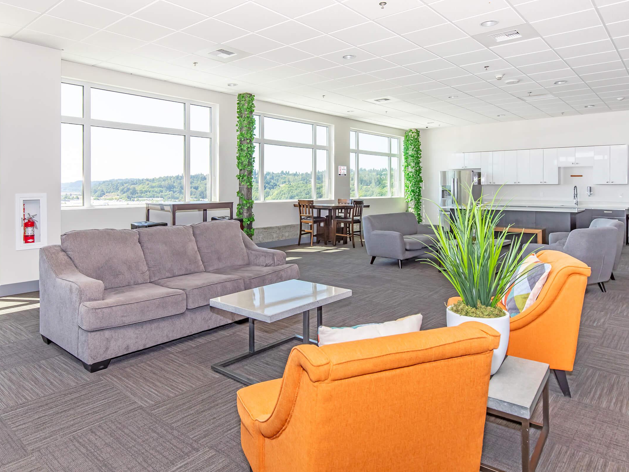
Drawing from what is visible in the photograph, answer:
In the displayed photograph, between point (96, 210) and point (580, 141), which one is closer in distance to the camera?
point (96, 210)

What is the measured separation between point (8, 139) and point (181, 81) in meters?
3.03

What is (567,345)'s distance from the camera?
2805 mm

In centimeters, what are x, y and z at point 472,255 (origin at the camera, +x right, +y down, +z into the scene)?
(72, 9, 210)

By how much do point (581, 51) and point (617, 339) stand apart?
4.01 m

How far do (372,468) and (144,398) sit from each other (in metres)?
1.92

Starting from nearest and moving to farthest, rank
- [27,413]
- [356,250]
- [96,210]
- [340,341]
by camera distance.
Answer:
[340,341], [27,413], [96,210], [356,250]

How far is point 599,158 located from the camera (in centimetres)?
1075

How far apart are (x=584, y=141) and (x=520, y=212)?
3070 millimetres

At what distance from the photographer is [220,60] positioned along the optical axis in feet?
20.8

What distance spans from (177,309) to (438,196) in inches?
440

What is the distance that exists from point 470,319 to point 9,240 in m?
5.69

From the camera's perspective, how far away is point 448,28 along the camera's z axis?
5.14m

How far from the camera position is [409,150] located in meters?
13.5

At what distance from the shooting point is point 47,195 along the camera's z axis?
5.78m

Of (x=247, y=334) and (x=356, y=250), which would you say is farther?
(x=356, y=250)

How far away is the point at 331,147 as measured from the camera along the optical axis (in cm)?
1139

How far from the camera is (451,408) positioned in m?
1.45

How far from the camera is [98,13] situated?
183 inches

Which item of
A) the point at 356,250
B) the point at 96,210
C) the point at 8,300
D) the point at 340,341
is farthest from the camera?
the point at 356,250

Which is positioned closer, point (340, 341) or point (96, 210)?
point (340, 341)

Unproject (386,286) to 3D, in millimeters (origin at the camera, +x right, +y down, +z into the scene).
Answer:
(954, 669, 6025)

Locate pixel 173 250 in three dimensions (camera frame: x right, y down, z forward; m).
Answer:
(-1.36, 0.14, 4.33)
